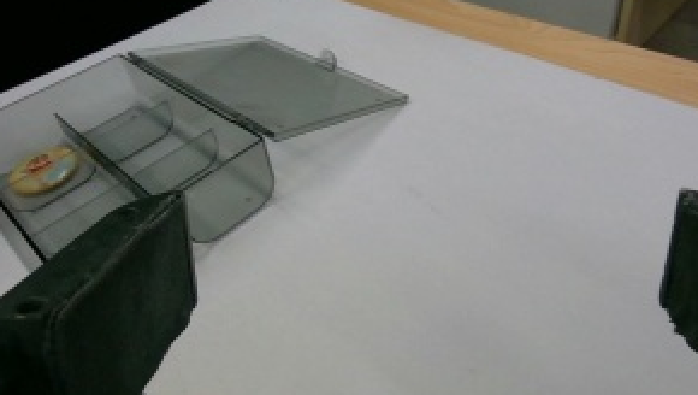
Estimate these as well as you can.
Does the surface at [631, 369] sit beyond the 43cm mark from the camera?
No.
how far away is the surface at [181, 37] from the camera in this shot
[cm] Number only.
51.1
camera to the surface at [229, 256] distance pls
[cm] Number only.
29.5
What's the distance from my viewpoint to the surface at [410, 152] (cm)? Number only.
33.9
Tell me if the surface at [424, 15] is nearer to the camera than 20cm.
No.
